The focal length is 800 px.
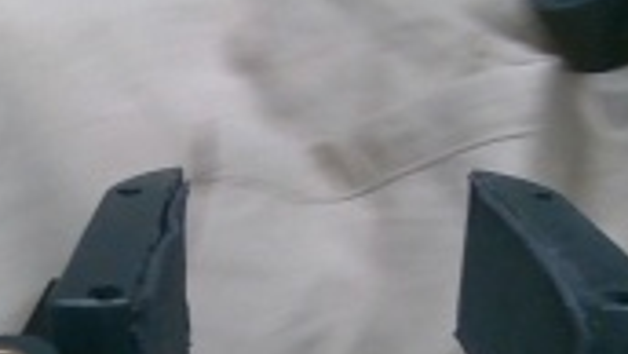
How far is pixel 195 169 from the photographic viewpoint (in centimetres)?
19.1

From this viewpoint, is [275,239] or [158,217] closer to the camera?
[158,217]

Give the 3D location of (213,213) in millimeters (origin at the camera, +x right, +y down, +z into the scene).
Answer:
(-24, 9, 185)

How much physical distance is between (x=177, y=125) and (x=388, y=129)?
5.2 centimetres

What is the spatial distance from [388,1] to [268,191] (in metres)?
0.067

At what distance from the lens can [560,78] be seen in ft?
0.672

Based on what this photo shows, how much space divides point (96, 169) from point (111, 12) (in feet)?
0.163

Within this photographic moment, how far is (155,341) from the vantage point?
80 mm

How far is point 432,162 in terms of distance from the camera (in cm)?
19.3

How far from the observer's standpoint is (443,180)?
0.191 meters

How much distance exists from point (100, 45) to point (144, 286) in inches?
5.59

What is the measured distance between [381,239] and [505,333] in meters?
0.090

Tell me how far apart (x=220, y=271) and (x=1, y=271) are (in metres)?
0.050

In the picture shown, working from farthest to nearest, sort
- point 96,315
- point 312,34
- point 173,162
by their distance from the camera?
point 312,34, point 173,162, point 96,315

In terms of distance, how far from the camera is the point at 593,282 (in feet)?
0.260

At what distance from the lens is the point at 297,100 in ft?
0.667

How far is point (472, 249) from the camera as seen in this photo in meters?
0.106

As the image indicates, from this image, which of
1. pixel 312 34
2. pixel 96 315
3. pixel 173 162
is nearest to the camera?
pixel 96 315

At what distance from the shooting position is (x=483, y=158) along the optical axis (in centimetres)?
19.3

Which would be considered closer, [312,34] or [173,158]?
[173,158]

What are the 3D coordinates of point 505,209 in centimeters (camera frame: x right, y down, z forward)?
(2.2, 0.4, 9.5)

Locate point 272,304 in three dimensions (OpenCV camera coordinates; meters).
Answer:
(-0.009, 0.028, 0.173)

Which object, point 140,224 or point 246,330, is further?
point 246,330
